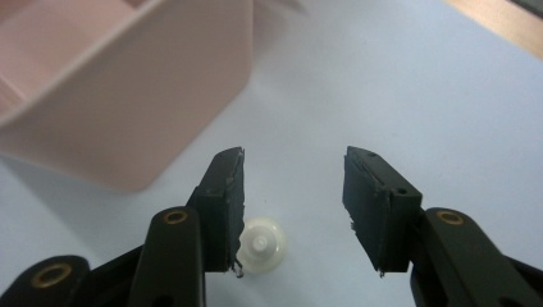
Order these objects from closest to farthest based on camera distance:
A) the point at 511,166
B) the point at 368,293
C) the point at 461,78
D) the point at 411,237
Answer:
1. the point at 411,237
2. the point at 368,293
3. the point at 511,166
4. the point at 461,78

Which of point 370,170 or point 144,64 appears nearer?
point 370,170

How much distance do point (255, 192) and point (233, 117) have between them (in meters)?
0.065

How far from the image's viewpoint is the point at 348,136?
227 millimetres

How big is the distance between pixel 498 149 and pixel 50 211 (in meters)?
0.353

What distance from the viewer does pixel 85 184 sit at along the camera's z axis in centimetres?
20.5

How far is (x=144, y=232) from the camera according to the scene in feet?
0.647

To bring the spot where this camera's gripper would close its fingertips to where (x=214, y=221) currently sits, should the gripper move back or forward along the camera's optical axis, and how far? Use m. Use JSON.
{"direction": "back", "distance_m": 0.038}

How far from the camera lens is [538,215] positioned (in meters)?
0.214

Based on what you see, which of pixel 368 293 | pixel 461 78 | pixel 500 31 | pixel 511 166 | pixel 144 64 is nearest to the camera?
pixel 144 64

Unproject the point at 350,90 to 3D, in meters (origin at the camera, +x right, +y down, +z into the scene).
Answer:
(0.069, -0.055, 0.241)

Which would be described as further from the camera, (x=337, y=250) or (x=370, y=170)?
(x=337, y=250)

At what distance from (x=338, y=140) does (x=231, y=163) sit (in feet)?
0.494

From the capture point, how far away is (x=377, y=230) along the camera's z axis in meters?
0.078

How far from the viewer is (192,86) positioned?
6.61 inches

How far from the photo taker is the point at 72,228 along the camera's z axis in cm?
19.6

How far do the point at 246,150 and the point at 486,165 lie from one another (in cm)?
19.5

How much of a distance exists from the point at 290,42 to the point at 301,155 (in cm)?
10.8

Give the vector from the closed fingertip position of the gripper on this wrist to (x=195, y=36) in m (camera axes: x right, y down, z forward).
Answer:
(-0.047, -0.065, 0.027)

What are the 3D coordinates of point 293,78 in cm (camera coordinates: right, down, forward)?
(2.0, -6.5, 24.2)

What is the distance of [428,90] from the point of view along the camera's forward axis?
0.245 metres

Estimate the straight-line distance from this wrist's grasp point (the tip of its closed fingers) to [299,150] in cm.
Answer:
11.0

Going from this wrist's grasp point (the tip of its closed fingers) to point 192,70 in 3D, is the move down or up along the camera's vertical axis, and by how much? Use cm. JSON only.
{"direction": "up", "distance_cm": 5.3}

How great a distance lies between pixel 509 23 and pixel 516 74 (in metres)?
0.088

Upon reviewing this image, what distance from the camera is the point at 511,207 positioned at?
0.215m

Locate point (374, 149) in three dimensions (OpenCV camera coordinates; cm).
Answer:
(8.4, -0.3, 22.5)
